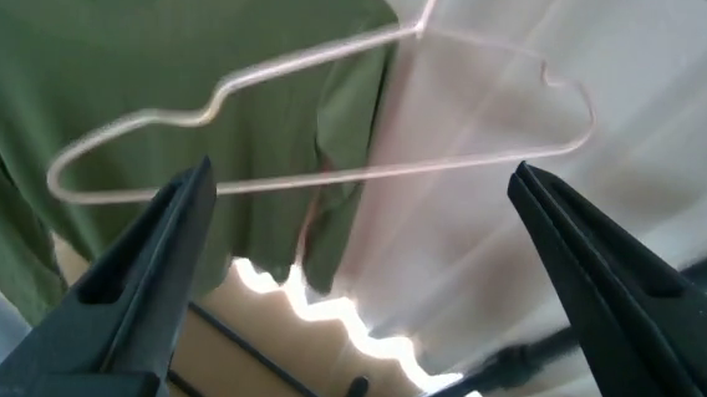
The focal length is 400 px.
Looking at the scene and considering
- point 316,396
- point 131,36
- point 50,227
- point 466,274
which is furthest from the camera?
point 316,396

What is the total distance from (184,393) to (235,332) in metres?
0.17

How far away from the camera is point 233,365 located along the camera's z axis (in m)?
0.98

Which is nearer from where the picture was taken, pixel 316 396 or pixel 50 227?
pixel 50 227

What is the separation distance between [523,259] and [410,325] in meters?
0.39

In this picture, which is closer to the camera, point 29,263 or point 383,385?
point 29,263

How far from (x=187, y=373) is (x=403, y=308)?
21.13 inches

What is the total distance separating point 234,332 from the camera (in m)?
1.01

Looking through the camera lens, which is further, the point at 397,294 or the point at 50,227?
the point at 397,294

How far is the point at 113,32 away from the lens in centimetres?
31.9

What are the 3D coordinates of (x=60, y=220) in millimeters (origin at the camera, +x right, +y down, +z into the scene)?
(-328, 25, 434)

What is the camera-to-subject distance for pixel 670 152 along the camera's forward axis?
0.43 m

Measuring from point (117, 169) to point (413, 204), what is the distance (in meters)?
0.42

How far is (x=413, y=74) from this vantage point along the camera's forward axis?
49.4cm

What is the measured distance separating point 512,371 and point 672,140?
28.9cm

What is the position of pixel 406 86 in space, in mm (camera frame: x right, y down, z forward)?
(67, -143, 514)

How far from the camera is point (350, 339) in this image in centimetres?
107.4

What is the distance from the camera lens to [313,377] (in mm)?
1006

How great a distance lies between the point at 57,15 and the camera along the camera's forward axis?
293 mm

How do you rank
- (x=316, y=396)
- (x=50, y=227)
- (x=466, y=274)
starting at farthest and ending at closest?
(x=316, y=396) > (x=466, y=274) > (x=50, y=227)

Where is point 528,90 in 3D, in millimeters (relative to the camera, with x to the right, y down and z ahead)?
(192, -119, 447)

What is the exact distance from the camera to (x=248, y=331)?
102.1cm

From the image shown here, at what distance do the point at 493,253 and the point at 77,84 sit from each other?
589mm
